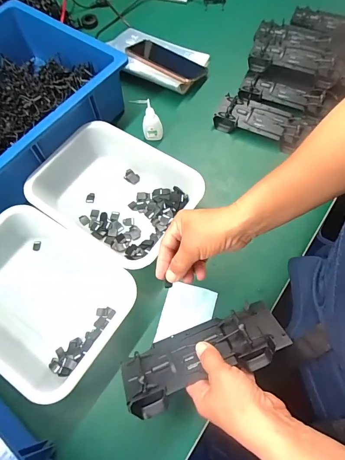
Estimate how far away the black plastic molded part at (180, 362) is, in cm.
37.4
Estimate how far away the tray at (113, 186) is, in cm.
51.1
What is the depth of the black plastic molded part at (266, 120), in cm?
58.6
